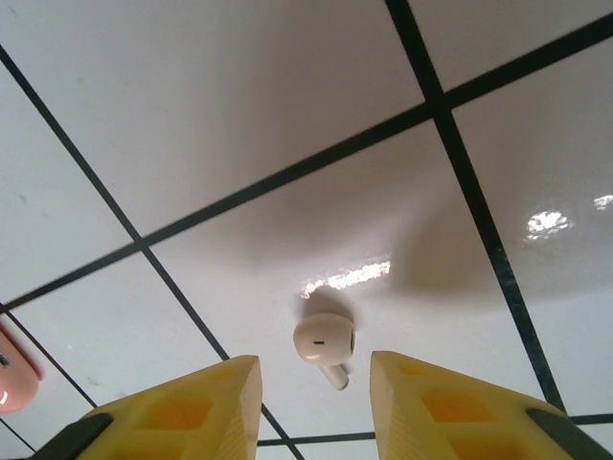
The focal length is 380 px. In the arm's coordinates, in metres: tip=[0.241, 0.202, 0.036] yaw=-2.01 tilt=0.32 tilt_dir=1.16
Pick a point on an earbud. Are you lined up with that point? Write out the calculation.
Earbud: pixel (324, 335)
Going straight down, the gripper lands at: (336, 319)
Gap right in the image ≈ -0.003 m
Gap up in the image ≈ -0.004 m
Image right, in the arm's axes = (cos(yaw), sin(yaw)) = (cos(-2.01), sin(-2.01)) = (-0.425, -0.905)
Image up, in the arm's axes = (-sin(yaw), cos(yaw)) = (0.905, -0.425)
Move = gap right × image right + gap up × image up = -0.003 × (-0.425, -0.905) + (-0.004) × (0.905, -0.425) = (-0.002, 0.004) m
Target = tip + move = (0.241, 0.202) + (-0.002, 0.004) = (0.239, 0.206) m
Length of the move = √((-0.002)² + 0.004²) = 0.004 m
Lined up (within 0.02 m)? 0.004 < 0.02, so yes
